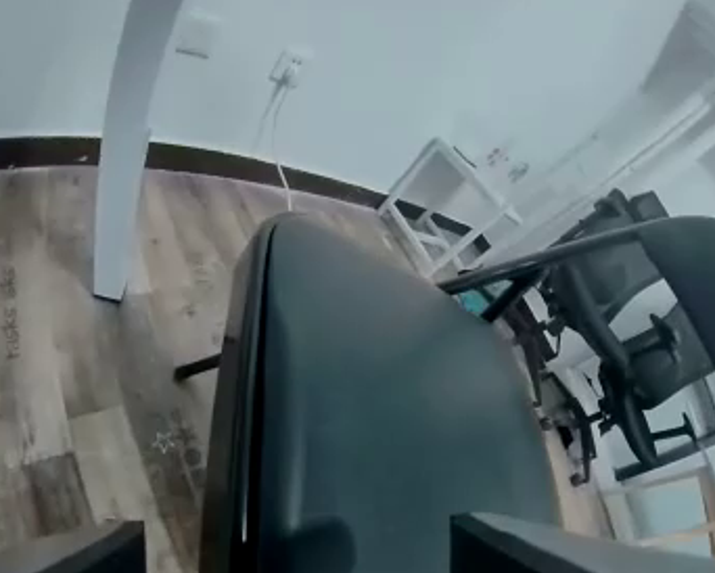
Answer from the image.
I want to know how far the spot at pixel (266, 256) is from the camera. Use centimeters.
19.9 cm.
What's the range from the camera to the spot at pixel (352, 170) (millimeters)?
1261 mm.
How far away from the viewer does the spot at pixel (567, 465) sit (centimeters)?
145.1 cm.
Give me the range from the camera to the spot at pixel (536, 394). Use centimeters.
137.4 cm.
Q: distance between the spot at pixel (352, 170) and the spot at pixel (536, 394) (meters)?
1.280 m.
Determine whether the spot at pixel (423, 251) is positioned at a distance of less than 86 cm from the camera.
No.
